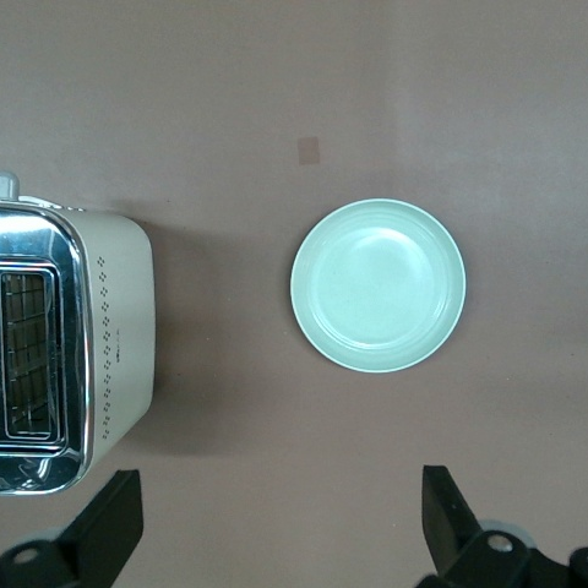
Q: the mint-green plate, width
Round it. Write numbers in words.
A: Eight inches.
Q: I want to know how far the toaster is from the camera. Round it. Write numbers in words.
A: Fifteen inches.
Q: Distance of the mint-green plate from the lens? Round it. Write numbers in words.
A: Twenty-two inches.
